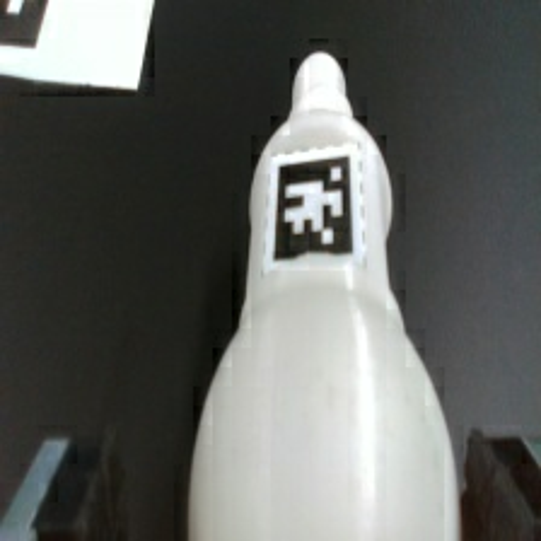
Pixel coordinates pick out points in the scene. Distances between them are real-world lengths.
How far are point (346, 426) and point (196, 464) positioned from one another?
3.4cm

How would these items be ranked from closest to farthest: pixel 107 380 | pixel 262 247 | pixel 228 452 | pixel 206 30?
pixel 228 452 < pixel 262 247 < pixel 107 380 < pixel 206 30

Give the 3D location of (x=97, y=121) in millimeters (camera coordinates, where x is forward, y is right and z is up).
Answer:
(163, -75, 34)

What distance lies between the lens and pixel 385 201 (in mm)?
113

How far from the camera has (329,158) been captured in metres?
0.109

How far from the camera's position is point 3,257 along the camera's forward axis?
143mm

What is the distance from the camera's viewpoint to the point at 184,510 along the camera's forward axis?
0.386 feet

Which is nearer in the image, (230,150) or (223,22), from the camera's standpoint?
(230,150)

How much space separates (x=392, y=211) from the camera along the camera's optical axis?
0.152 meters

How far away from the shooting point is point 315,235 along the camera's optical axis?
3.90 inches

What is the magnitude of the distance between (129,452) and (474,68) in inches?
6.75

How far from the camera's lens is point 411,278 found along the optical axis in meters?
0.143

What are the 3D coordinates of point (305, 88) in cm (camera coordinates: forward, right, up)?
(13.3, 1.1, 3.5)

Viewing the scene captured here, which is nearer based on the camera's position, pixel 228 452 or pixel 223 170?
pixel 228 452

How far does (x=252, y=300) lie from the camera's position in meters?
0.097

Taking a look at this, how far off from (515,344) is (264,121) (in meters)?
0.107

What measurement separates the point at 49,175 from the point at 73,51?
1.54 inches

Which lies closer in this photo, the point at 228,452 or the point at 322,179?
the point at 228,452

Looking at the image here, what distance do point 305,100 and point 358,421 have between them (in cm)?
7.3

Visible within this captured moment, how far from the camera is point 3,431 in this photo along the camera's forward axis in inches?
4.88

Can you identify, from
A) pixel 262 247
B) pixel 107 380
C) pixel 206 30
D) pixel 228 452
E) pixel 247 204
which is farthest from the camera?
pixel 206 30

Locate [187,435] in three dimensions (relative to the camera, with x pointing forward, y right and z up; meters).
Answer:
(0.125, -0.028, -0.031)

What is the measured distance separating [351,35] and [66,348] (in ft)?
0.466
